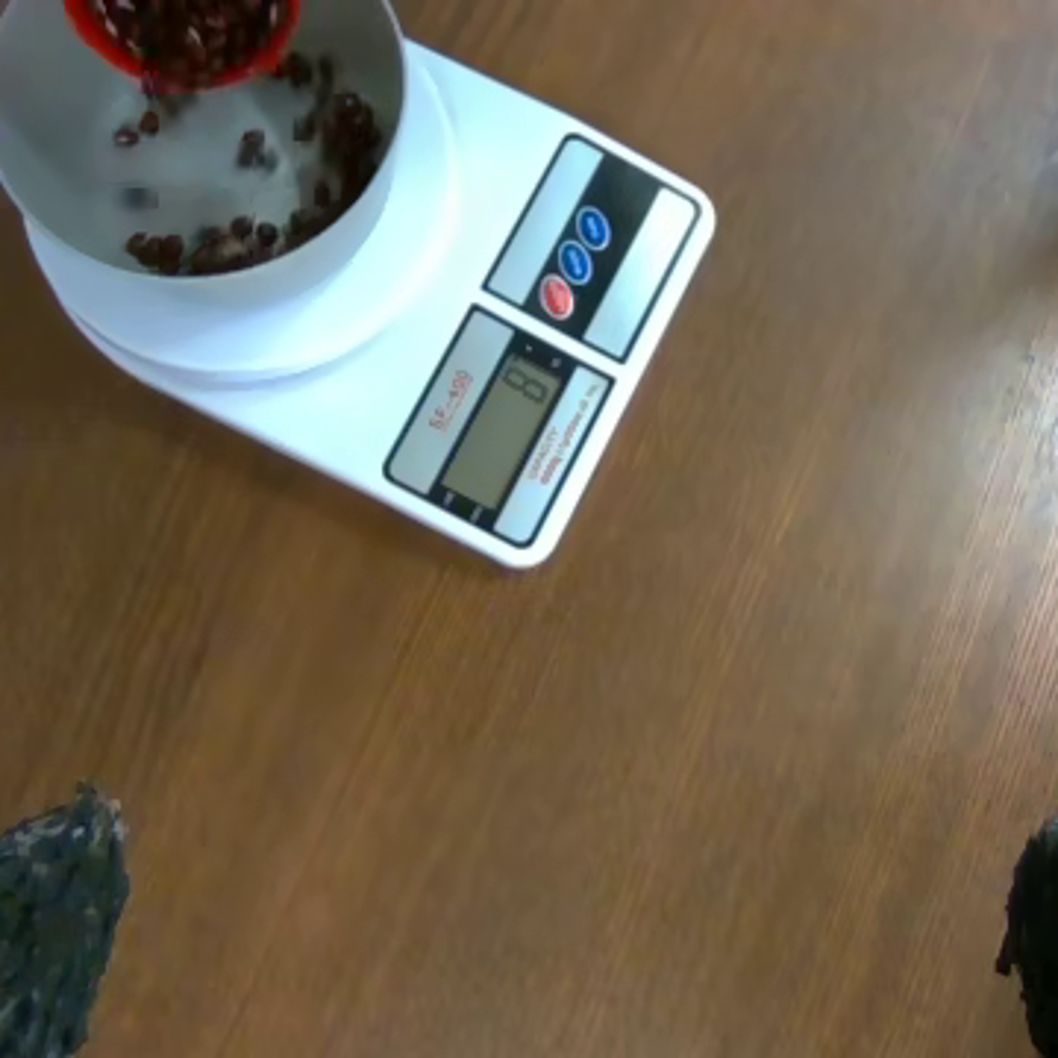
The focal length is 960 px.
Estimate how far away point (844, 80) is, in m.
0.374
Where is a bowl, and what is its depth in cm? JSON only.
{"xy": [95, 189], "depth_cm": 30.3}
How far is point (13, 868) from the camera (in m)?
0.078
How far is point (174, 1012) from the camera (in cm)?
30.5
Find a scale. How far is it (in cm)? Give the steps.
Pixel: (442, 371)
Opposite edges: (264, 441), (454, 62)
Span in pixels = sqrt((454 - 264)**2 + (441 - 62)**2) = 424 px
Physical span ~ 15.3 cm
Depth = focal length * physical span / span in pixels = 960 * 15.3 / 424 = 34.6 cm
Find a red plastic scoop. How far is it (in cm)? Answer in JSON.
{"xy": [101, 45], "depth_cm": 24.2}
